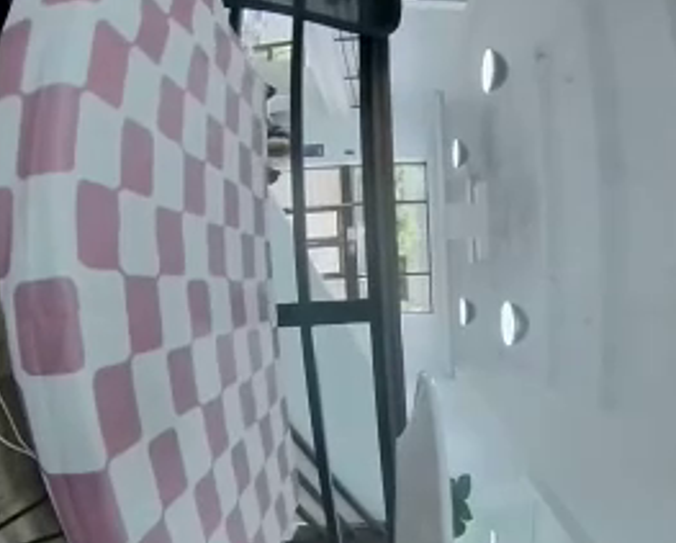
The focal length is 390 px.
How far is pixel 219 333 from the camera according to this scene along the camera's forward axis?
0.664 metres

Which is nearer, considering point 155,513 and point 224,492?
point 155,513

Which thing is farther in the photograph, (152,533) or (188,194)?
(188,194)

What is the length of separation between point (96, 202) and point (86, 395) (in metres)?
0.196

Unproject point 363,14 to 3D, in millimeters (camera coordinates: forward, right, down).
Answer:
(902, 38, -619)

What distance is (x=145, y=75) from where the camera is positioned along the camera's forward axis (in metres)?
0.497

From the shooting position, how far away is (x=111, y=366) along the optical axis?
1.294 feet

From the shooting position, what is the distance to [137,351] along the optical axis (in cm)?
44.5

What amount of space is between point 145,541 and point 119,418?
0.145 m

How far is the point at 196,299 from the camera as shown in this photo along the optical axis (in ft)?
1.984

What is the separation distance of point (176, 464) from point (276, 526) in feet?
1.365

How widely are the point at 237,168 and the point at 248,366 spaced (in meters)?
0.394

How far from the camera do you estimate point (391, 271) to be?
1011mm

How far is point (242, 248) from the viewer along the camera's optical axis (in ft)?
2.648

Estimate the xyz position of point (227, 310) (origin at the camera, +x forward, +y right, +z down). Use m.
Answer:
(0.712, -0.200, 0.065)

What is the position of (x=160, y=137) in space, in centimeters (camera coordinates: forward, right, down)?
(53.8, -24.2, -18.7)

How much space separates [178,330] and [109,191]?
20.5cm

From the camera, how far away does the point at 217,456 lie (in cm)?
57.6

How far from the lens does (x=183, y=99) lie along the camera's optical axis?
0.601 meters

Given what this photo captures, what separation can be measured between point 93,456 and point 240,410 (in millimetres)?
369
